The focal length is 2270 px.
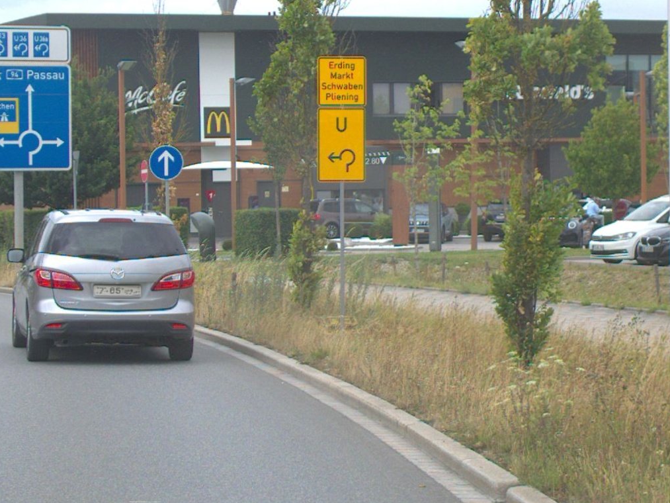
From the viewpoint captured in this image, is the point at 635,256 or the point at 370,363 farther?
the point at 635,256

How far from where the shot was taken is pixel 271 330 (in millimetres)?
26907

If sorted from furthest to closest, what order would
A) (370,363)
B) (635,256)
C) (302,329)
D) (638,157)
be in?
(638,157) → (635,256) → (302,329) → (370,363)

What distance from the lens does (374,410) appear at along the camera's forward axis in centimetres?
1759

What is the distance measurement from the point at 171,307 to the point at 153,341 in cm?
75

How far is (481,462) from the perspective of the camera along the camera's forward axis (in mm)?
13088

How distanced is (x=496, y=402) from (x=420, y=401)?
2.37 ft

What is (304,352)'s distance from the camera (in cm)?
2310

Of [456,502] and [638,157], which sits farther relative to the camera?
[638,157]

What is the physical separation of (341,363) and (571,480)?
989 centimetres

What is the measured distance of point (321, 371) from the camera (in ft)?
69.1

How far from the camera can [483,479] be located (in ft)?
42.7

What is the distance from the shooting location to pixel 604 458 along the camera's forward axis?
1137 cm

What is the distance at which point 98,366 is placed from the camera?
22.4m

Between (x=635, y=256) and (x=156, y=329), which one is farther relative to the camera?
(x=635, y=256)

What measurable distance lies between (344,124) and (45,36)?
95.6 ft

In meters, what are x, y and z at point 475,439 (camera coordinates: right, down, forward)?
(0.88, 1.17, 14.29)

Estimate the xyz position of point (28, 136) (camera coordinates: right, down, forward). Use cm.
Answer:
(-753, -280, 5539)

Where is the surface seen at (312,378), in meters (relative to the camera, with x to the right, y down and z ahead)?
(-0.21, 1.16, 20.95)

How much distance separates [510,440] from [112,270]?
31.2 ft

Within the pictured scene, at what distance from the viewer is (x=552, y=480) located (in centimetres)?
1190

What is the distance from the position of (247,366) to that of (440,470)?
9114 mm

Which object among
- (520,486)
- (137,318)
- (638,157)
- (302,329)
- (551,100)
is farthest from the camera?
(638,157)
